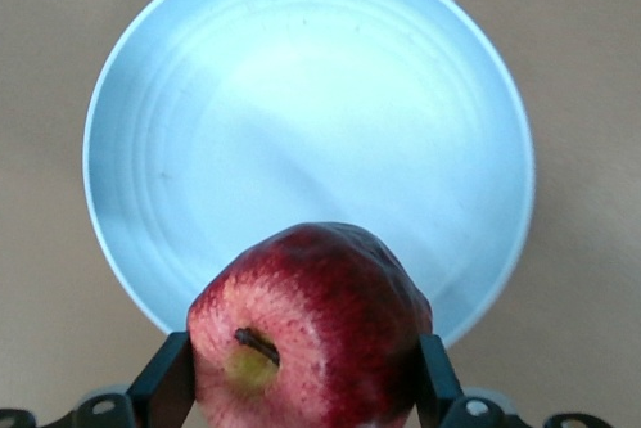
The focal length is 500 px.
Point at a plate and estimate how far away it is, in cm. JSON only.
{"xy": [301, 82], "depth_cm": 23.0}
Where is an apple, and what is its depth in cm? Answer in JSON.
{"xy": [307, 327], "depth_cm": 12.7}
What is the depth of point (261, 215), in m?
0.245
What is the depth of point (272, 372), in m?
0.133
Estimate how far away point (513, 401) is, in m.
0.263
